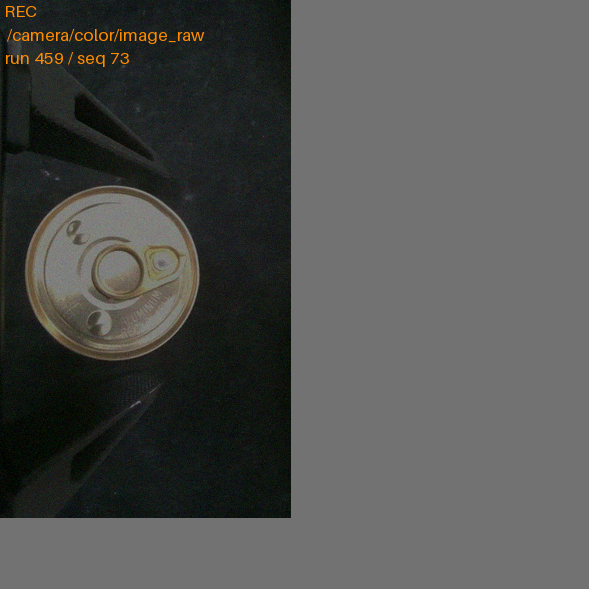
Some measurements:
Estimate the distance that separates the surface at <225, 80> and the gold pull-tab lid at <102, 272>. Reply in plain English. It comes to 0.117 meters.
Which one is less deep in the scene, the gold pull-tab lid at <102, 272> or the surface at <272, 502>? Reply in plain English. It's the gold pull-tab lid at <102, 272>.
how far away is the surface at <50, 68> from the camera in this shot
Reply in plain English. Roughly 0.071 meters from the viewpoint.
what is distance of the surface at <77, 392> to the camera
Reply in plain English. It's roughly 0.137 meters from the lens.
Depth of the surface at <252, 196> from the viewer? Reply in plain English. It's about 0.131 meters away.
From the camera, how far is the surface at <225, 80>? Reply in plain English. The depth is 0.132 meters.
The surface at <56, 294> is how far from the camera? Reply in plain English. Roughly 0.101 meters.
